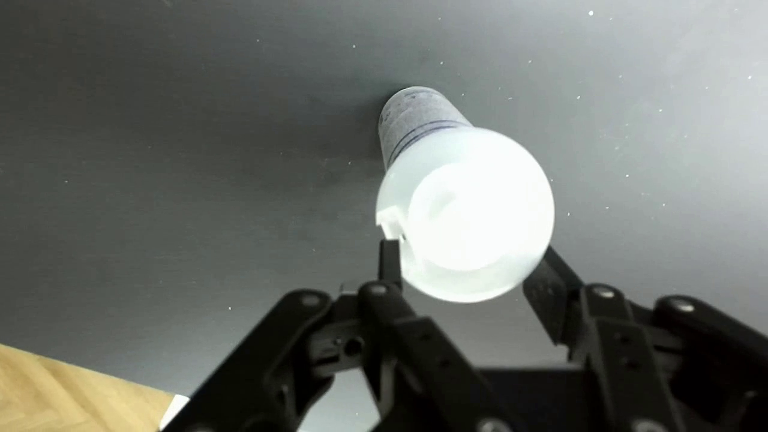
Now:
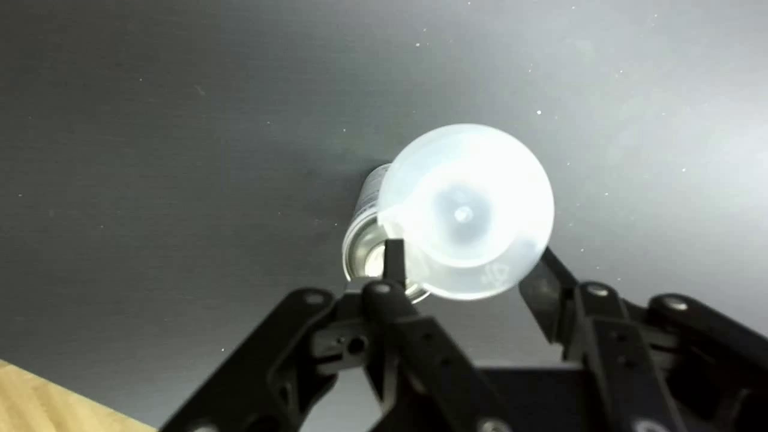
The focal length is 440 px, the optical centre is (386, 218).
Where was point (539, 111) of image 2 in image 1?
[590, 12]
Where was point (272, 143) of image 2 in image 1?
[265, 68]
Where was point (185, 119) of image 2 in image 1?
[150, 42]
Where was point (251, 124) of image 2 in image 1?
[237, 44]
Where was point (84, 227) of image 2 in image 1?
[44, 185]
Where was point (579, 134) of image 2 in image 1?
[637, 37]
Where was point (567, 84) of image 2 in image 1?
out of view
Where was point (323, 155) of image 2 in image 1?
[330, 80]
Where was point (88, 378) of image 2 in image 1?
[81, 350]
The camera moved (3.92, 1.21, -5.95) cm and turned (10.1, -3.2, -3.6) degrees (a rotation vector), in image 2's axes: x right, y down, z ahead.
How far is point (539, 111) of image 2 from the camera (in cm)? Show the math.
Same point in image 1: (590, 12)
Lens distortion: small
Without the rotation = (590, 12) rotated by (-10.1, 3.2, 3.6) degrees = (617, 109)
Shift in x = 617 − 539 = 78 px
Pixels from centre = 617 − 386 = 231 px
Depth = (focal length × move right − pixels from centre × move ahead) / shift = (440 × 3.92 − 231 × (-5.95)) / 78 = (1724.8 − (-1374.45)) / 78 = 3099.25 / 78 = 39.7 cm
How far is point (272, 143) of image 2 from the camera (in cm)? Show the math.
Same point in image 1: (265, 68)
Lens distortion: small
Without the rotation = (265, 68) rotated by (-10.1, 3.2, 3.6) degrees = (302, 146)
Shift in x = 302 − 272 = 30 px
Pixels from centre = 302 − 386 = -84 px
Depth = (focal length × move right − pixels from centre × move ahead) / shift = (440 × 3.92 − (-84) × (-5.95)) / 30 = (1724.8 − 499.8) / 30 = 1225 / 30 = 40.8 cm
